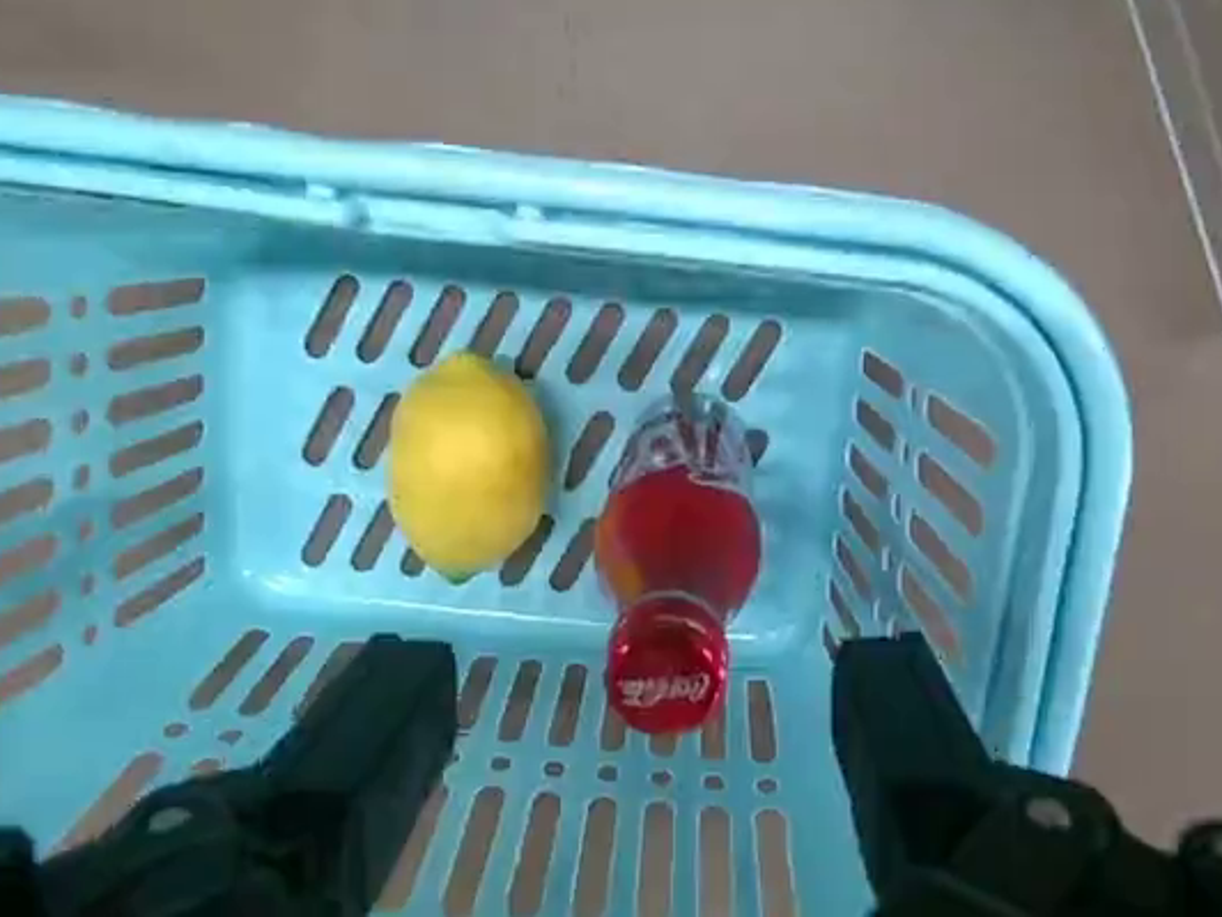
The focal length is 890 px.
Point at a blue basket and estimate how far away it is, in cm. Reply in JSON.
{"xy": [207, 306], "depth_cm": 34.7}
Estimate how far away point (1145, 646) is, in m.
0.400
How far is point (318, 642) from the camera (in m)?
0.369
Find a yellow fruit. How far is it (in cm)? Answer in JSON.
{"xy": [467, 435], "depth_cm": 31.9}
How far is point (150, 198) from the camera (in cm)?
18.7
